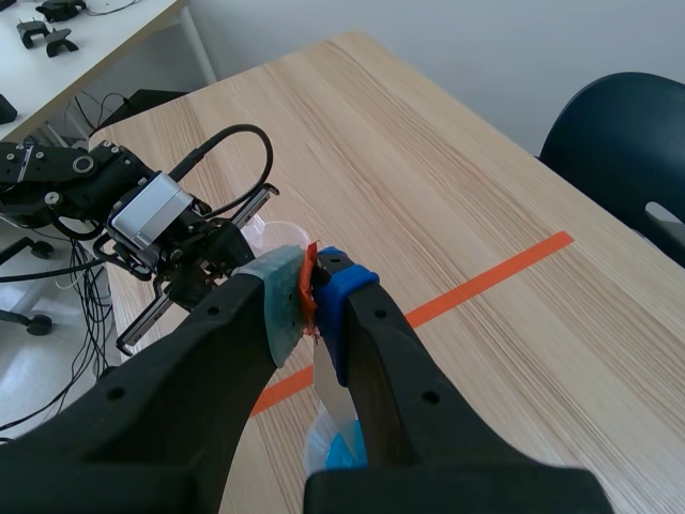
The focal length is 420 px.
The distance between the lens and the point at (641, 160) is 55.8 centimetres.
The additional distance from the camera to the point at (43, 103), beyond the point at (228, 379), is 80.0 centimetres.
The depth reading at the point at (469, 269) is 49.3 centimetres.
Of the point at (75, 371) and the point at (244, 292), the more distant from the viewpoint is the point at (75, 371).
